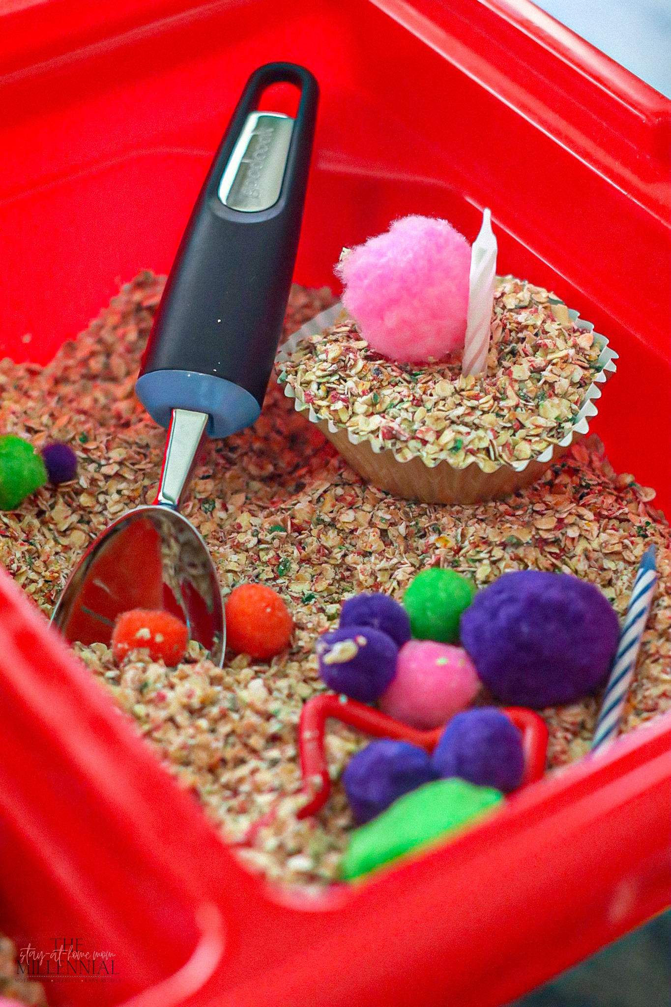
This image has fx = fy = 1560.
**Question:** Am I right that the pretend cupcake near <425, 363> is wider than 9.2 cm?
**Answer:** no

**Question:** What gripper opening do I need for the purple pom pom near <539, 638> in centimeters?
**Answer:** 3 cm

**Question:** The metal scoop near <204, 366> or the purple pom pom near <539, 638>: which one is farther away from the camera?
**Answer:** the metal scoop

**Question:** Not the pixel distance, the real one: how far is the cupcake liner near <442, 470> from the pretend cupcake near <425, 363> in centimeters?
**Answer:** 3 cm

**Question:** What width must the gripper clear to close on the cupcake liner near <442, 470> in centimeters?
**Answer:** 6 cm

